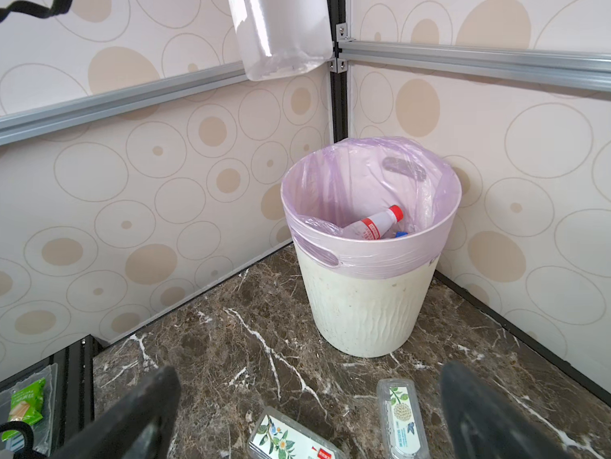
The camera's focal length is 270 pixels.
Judge whether the surface at (13, 196) lies more than 0.21 meters away from the camera. Write 1 for yes and 0 for no. 1
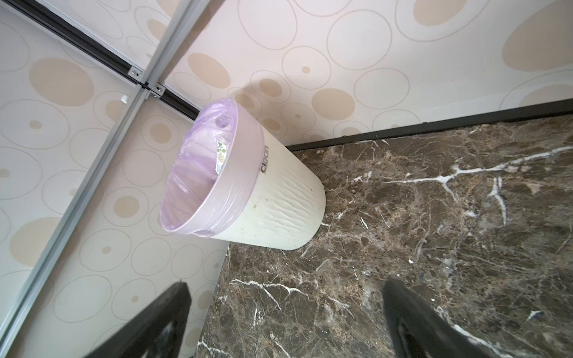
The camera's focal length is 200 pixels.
Judge whether the surface at (322, 62) lies more than 0.7 meters away from the camera. Write 1 for yes and 0 for no. 0
